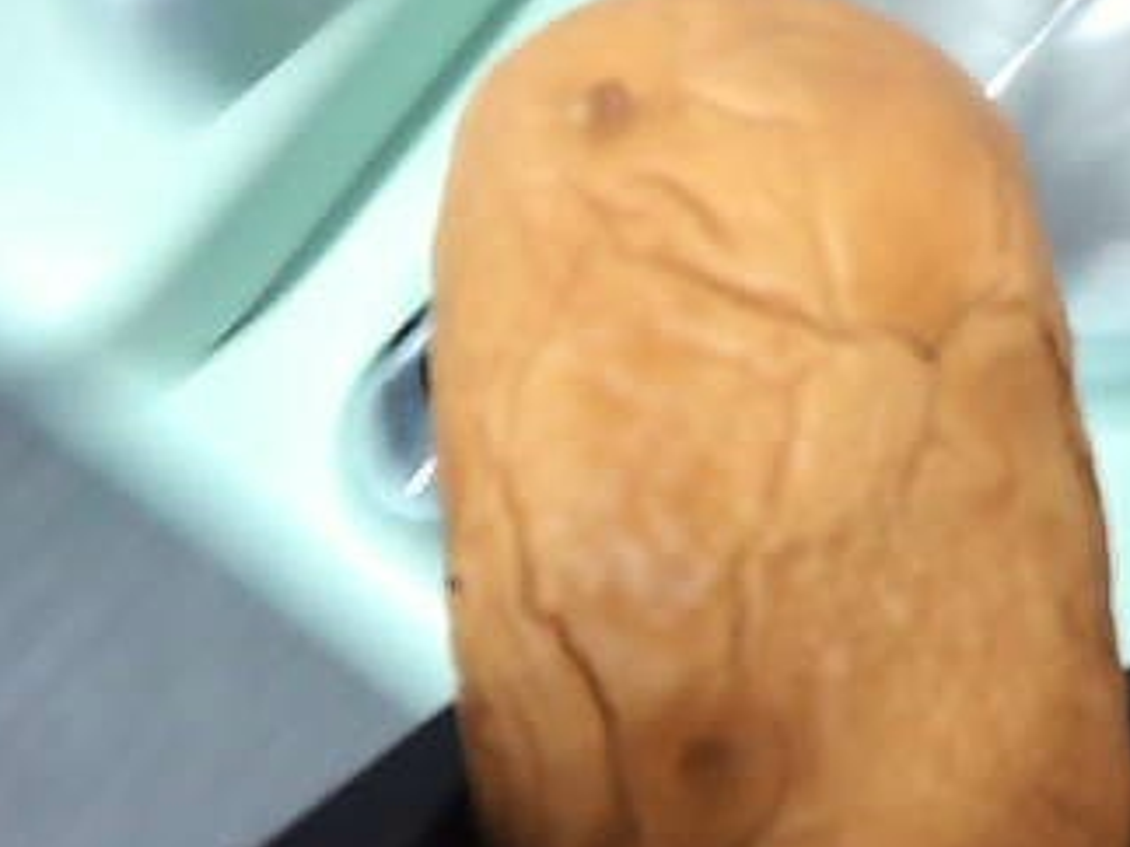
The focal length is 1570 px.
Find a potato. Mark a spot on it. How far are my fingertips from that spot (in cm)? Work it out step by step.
Where the fingertips would meet: pixel (814, 730), depth ≈ 12.3 cm
Potato: pixel (799, 708), depth ≈ 9.5 cm
Ahead = object depth - fingertip depth = 9.5 - 12.3 = -2.8 cm
Right of the fingertips ≈ -0.1 cm
Down from the fingertips ≈ -0.8 cm
Total distance = √(ahead² + right² + down²) = √((-2.8)² + (-0.1)² + (-0.8)²) = 2.9 cm
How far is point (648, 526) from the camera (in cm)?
9.6
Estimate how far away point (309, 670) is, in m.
0.341
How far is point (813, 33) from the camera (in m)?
0.113
